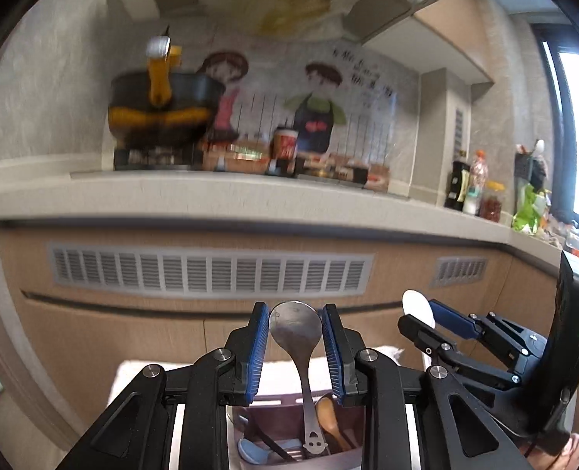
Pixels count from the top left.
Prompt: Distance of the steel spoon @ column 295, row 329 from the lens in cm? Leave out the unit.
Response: 12.1

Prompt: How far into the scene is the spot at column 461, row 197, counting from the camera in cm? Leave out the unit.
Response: 79.0

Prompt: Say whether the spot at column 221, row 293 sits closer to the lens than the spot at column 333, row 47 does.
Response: yes

